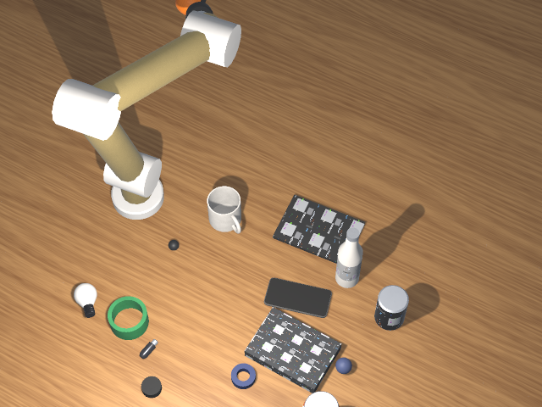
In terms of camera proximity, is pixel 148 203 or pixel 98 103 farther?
pixel 148 203

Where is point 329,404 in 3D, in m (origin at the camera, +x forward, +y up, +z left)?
(2.381, -0.451, -0.132)

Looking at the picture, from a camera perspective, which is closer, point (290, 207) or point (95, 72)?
point (290, 207)

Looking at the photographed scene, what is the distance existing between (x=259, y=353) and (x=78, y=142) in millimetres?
805

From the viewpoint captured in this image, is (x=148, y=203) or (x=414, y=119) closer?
(x=148, y=203)

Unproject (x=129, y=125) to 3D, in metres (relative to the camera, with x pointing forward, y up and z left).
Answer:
(2.935, 0.214, 0.392)

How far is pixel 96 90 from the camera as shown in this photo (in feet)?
7.416

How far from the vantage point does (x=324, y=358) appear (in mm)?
2550

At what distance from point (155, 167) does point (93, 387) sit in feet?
1.854

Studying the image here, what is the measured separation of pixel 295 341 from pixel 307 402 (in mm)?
221

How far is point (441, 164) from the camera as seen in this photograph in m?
2.868

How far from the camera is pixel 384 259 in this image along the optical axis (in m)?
2.723

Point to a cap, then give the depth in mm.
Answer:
[152,387], 2525 mm

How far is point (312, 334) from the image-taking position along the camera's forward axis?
2.581m

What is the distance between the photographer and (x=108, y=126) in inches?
89.94

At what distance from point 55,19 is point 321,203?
3.250 ft

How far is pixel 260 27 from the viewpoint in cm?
311.3

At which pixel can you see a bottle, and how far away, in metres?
(349, 260), 2.558 metres

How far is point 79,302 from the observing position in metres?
2.620
